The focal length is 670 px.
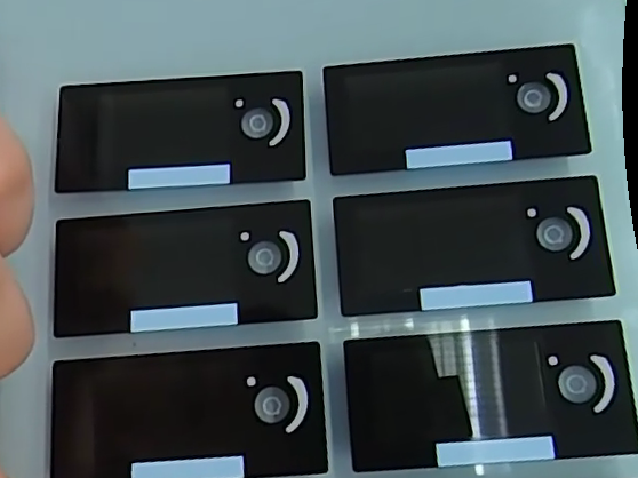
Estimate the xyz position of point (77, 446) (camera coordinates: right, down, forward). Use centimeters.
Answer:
(-5.3, 4.5, 14.6)

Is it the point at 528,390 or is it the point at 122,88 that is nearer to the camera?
the point at 528,390

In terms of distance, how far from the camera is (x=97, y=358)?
0.491ft

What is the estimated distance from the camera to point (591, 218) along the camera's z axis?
0.490 feet

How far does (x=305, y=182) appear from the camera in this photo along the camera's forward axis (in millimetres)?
155

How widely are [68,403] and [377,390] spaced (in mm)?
69

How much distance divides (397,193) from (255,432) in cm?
6.2

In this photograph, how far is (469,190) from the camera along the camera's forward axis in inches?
6.02

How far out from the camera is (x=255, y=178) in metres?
0.16

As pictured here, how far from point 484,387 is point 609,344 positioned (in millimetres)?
28

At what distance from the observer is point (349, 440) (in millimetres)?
143

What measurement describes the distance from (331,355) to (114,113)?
0.260 ft

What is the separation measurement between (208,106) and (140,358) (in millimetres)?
61

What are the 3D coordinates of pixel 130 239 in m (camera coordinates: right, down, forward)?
(-0.044, 0.000, 0.155)

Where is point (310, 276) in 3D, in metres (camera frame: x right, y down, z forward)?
(-0.002, 0.008, 0.151)

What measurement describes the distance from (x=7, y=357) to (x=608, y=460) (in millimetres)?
121

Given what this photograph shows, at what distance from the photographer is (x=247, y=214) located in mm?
155

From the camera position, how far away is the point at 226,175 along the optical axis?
15.7 centimetres

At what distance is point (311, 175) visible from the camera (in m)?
0.16
